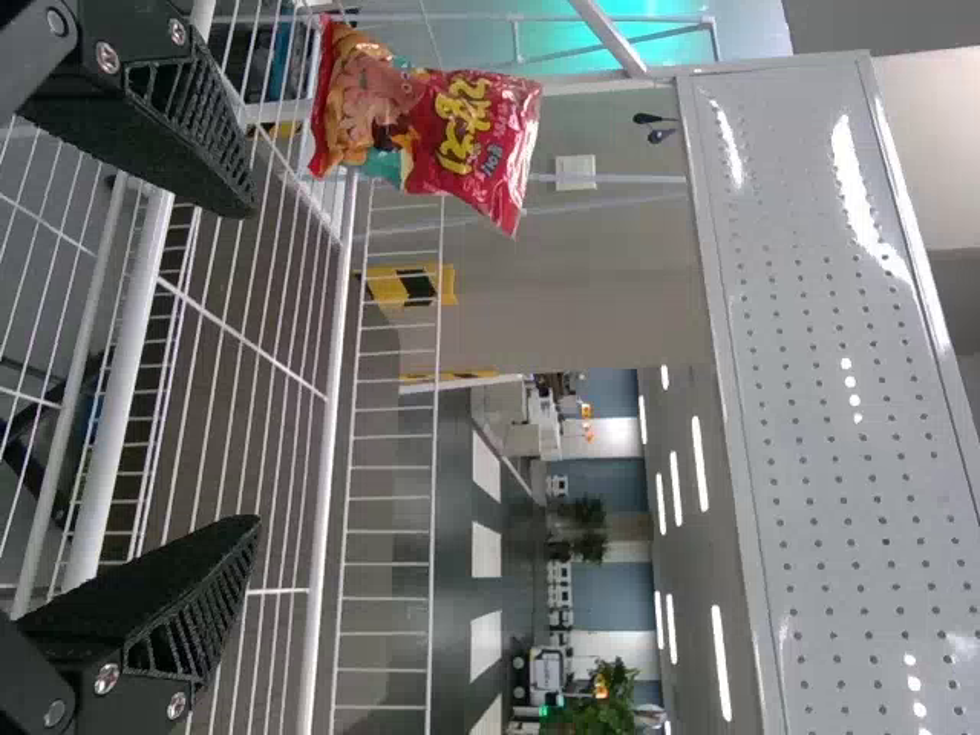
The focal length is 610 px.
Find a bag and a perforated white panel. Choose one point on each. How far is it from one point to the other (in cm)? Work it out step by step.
Bag: at (424, 124), depth ≈ 54.4 cm
Perforated white panel: at (842, 385), depth ≈ 49.7 cm
Difference across the image ≈ 42.2 cm
Depth difference = 54.4 - 49.7 = 4.7 cm
Straight-line distance = √(difference across the image² + depth difference²) = √(42.2² + 4.7²) = 42.5 cm
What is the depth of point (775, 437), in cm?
48.8
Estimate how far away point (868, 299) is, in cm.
51.8
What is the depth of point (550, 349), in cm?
218.3
